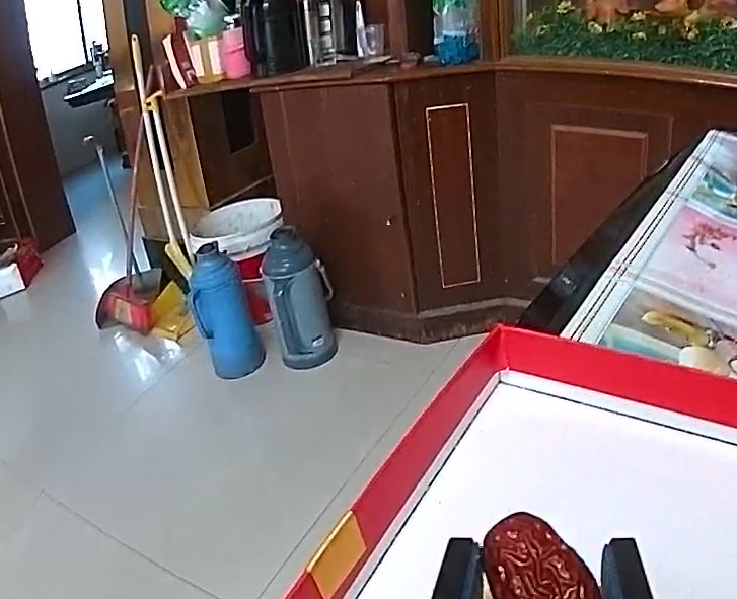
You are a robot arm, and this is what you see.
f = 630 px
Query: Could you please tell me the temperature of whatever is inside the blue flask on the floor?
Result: Sorry, the photo can't show that.
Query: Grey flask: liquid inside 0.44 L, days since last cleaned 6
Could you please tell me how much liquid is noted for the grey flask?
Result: 0.44 L
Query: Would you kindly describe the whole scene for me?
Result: This is an indoor room with a pale, shiny tiled floor and dark brown wooden cabinets. Two flasks, a bucket and some cleaning tools stand on the floor, with assorted items on the counter above. In the foreground, a gripper is positioned around a dark red wrinkled item over a white surface with a red border.
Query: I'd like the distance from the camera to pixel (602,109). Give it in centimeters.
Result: 125.1 centimeters, roughly.
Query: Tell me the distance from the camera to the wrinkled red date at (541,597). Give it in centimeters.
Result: I'd estimate 9.8 centimeters.
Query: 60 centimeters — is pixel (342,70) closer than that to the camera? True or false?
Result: False
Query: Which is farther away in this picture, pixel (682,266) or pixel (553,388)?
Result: Pixel (682,266) is the more distant one.
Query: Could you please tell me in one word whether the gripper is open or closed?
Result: Open
